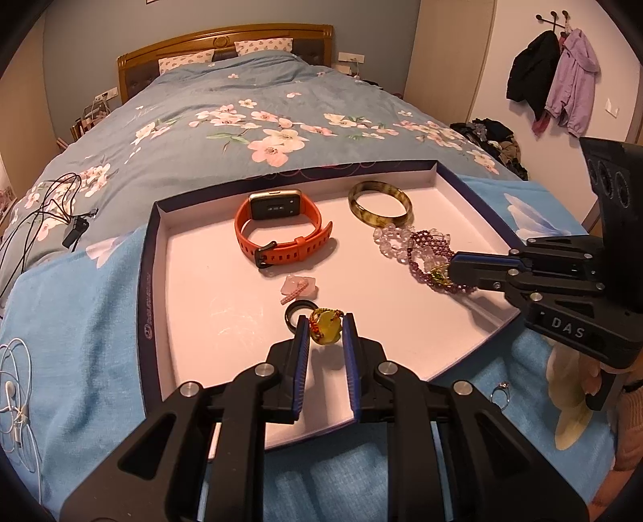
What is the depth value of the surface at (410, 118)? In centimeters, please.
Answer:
Approx. 78.6cm.
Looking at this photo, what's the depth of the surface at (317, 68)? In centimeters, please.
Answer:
Approx. 137.7cm.
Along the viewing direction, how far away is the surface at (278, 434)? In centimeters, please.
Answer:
Approx. 10.2cm.
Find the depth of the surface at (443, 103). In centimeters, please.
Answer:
Approx. 165.5cm.
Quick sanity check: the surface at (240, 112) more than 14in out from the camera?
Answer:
Yep.
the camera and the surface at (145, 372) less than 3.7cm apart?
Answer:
Nope.
